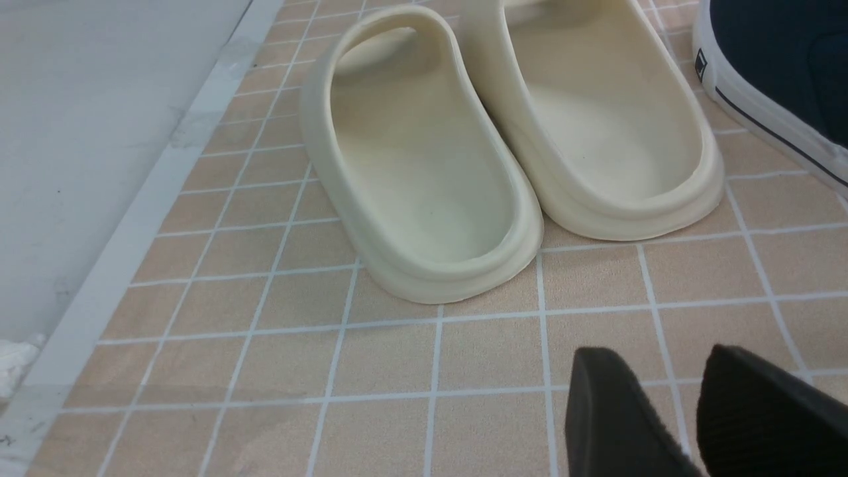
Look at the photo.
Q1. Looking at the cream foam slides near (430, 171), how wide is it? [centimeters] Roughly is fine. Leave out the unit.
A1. 10

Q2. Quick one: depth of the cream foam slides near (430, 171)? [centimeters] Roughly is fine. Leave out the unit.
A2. 38

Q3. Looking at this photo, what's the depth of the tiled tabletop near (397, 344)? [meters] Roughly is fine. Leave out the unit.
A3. 0.30

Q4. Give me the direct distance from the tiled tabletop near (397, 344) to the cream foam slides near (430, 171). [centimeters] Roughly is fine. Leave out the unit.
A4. 12

